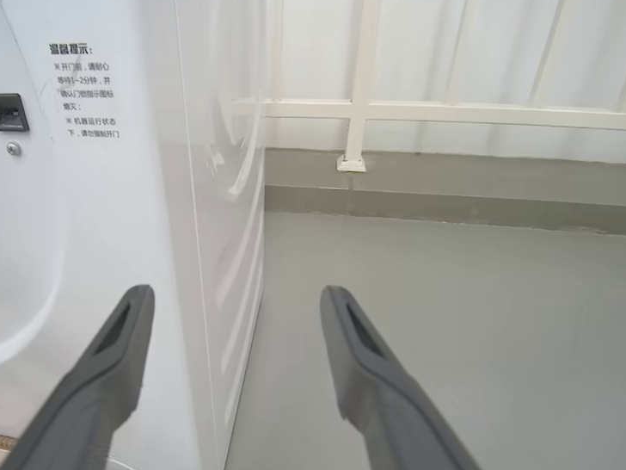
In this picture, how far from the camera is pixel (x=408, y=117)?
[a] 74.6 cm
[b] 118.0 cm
[b] 118.0 cm
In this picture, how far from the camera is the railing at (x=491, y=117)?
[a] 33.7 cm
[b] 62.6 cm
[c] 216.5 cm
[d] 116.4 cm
[d] 116.4 cm
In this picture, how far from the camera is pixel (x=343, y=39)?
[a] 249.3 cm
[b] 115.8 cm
[b] 115.8 cm
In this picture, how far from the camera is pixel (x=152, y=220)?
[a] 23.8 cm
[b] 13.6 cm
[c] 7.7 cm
[a] 23.8 cm
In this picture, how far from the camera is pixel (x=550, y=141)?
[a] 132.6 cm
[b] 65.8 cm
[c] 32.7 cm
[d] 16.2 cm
[a] 132.6 cm
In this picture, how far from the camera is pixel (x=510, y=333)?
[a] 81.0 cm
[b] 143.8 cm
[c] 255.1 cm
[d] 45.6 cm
[a] 81.0 cm
